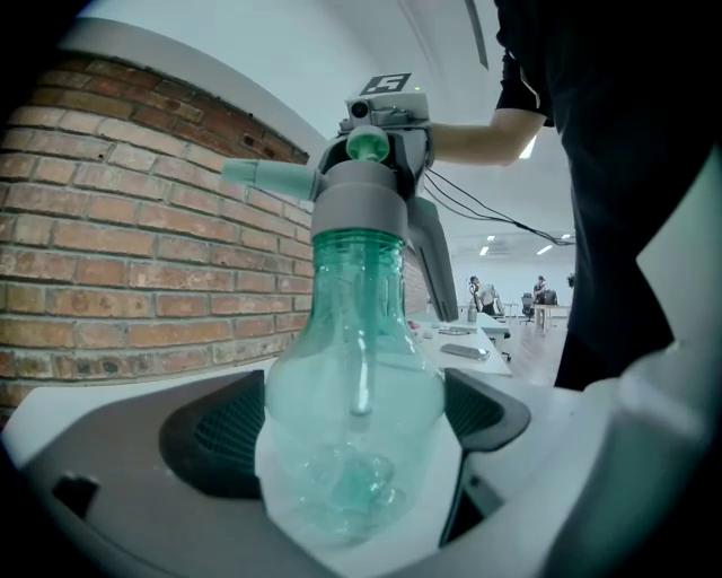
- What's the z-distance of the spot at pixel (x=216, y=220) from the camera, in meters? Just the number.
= 0.309
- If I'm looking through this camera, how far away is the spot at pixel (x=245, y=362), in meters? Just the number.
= 0.369
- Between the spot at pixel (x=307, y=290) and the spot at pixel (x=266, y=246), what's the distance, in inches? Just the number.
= 7.8
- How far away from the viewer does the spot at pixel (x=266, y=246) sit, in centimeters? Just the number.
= 43.3
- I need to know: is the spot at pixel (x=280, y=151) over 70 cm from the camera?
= No.
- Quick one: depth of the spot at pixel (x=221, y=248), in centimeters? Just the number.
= 32.8
